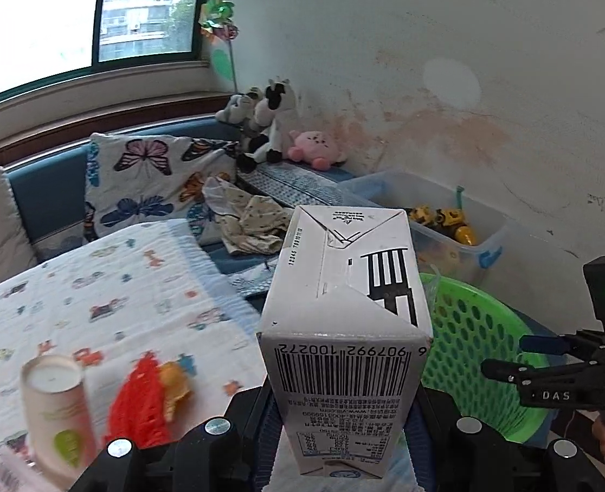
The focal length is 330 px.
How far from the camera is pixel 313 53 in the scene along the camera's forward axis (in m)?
1.194

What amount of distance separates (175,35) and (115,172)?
1.287 metres

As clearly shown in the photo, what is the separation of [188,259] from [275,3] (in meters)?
1.400

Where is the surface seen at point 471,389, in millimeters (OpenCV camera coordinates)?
(250, 212, 419)

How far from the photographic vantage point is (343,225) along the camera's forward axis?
11.3 centimetres

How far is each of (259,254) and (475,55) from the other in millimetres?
883

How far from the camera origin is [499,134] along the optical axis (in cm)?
77.7

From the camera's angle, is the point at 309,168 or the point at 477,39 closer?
the point at 477,39

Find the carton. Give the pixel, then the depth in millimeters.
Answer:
(346, 345), 76 millimeters

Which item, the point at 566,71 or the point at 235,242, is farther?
the point at 235,242

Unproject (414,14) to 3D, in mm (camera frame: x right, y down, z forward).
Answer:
(327, -751, 834)

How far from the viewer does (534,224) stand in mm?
764

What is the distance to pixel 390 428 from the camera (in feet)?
0.312

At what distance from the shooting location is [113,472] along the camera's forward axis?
5.4 centimetres

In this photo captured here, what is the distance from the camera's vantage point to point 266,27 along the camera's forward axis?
52.57 inches

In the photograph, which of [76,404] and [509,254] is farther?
[509,254]

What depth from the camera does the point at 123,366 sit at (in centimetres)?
29.0

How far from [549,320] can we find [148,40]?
2.390m
